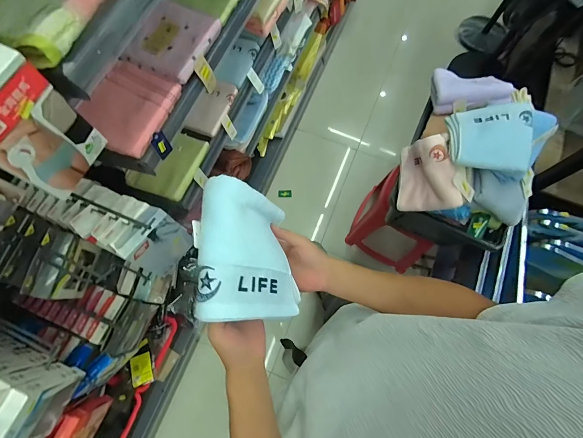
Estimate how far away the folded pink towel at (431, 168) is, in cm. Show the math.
Edge pixels: (432, 135), (432, 211)
Physical size ≈ 19.7 cm
Apparent size = 211 - 135 = 76 px
Focal length ≈ 310 px
Depth = focal length · physical size / apparent size = 310 · 19.7 / 76 = 80.4 cm
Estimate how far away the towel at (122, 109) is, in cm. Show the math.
Edge pixels: (157, 74), (108, 149)
Physical size ≈ 18.5 cm
Apparent size = √((157 - 108)² + (149 - 74)²) = 90 px
Depth = focal length · physical size / apparent size = 310 · 18.5 / 90 = 63.7 cm
